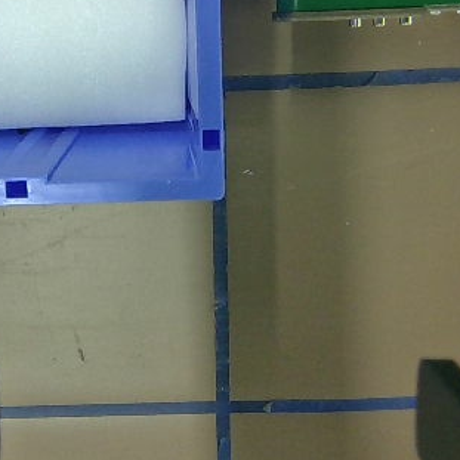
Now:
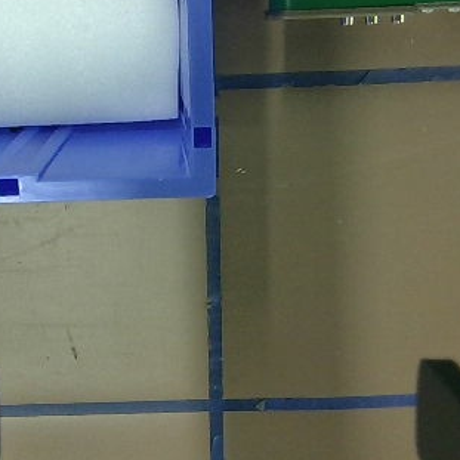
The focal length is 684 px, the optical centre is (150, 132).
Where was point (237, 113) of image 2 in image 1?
[244, 114]
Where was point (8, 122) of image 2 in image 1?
[15, 123]
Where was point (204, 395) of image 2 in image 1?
[212, 397]
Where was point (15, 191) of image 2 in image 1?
[23, 193]
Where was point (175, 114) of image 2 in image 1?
[182, 116]
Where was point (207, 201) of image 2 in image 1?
[214, 203]
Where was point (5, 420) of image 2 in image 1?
[11, 422]
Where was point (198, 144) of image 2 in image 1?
[207, 146]
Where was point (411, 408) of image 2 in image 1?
[414, 409]
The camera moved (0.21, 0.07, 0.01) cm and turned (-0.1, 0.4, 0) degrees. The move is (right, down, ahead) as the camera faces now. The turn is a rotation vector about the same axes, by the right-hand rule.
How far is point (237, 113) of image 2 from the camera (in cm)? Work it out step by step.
Same point in image 1: (244, 114)
Lens distortion: small
Corrected for the turn = (244, 114) rotated by (0.1, -0.4, 0) degrees = (239, 113)
Shift in x = 239 − 237 = 2 px, too small to triangulate
Depth by eye ≈ 46.3 cm
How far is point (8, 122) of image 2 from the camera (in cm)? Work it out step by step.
Same point in image 1: (15, 123)
Lens distortion: small
Corrected for the turn = (15, 123) rotated by (0.1, -0.4, 0) degrees = (10, 122)
Shift in x = 10 − 8 = 2 px, too small to triangulate
Depth by eye ≈ 42.9 cm
